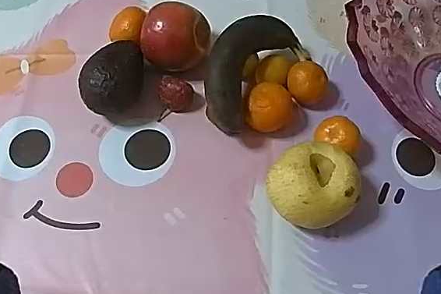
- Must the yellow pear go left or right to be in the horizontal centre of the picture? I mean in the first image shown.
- Left
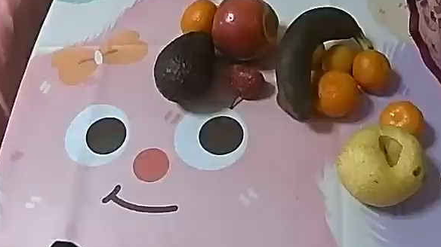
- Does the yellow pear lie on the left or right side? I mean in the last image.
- Right
